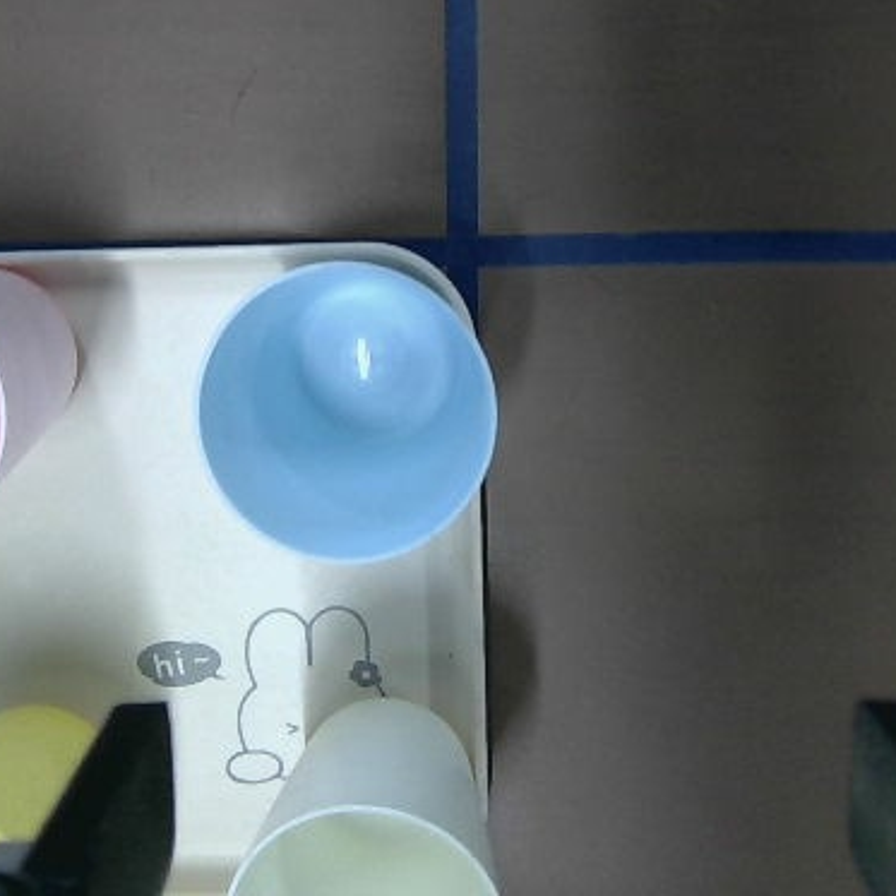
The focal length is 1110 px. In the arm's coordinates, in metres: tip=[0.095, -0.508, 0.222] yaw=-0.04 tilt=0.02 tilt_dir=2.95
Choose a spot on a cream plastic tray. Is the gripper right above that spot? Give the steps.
Cream plastic tray: at (106, 582)
Where the gripper would land: (491, 427)
Gap right in the image ≈ -0.131 m
Gap up in the image ≈ -0.051 m
Image right, in the arm's axes = (cos(yaw), sin(yaw)) = (cos(-0.04), sin(-0.04)) = (0.999, -0.040)
Image up, in the arm's axes = (-sin(yaw), cos(yaw)) = (0.040, 0.999)
Move = gap right × image right + gap up × image up = -0.131 × (0.999, -0.040) + (-0.051) × (0.040, 0.999) = (-0.133, -0.046) m
Goal = tip + move = (0.095, -0.508) + (-0.133, -0.046) = (-0.038, -0.554) m
Distance to move = √((-0.133)² + (-0.046)²) = 0.141 m
Lined up (within 0.02 m)? 0.141 ≥ 0.02, so no
